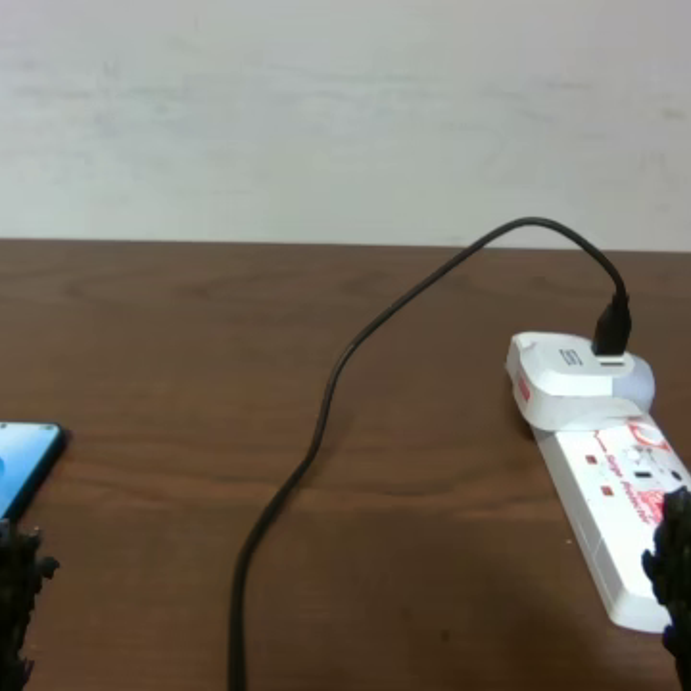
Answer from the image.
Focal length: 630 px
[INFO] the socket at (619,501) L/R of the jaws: right
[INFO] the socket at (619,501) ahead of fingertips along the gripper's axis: 167 mm
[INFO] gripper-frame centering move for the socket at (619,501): 140 mm to the right, then 121 mm down
